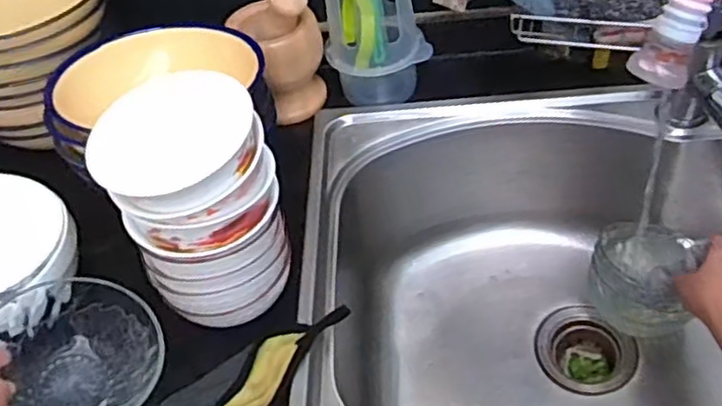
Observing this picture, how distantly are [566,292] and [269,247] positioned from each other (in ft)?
1.51

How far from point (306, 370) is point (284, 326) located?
0.152 ft

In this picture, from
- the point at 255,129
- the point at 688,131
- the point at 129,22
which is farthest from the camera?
the point at 129,22

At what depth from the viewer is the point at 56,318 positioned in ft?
1.69

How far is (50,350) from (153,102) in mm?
199

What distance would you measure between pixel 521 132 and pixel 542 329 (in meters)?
0.24

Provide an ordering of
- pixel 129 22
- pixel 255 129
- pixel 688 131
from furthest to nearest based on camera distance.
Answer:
1. pixel 129 22
2. pixel 688 131
3. pixel 255 129

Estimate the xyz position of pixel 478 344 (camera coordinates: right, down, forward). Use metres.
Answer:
(0.139, 0.165, 0.757)

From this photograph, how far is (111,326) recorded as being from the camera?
1.712 ft

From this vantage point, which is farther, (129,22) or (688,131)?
(129,22)

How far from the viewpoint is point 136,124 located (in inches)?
18.45

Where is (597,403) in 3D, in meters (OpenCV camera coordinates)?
(0.258, 0.218, 0.696)

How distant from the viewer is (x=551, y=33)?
604mm

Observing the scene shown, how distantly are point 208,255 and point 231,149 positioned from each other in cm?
8.9

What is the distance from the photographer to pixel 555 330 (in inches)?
30.12

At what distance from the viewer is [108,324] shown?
522 mm

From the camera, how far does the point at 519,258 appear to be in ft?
2.74

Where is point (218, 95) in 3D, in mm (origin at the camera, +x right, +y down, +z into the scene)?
(-99, -76, 471)

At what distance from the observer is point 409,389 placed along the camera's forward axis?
0.73 metres

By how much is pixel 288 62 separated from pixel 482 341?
1.268 feet

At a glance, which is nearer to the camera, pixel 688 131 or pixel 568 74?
pixel 688 131

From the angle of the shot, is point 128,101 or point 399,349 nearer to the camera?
point 128,101

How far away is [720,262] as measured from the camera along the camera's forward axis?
22.58 inches
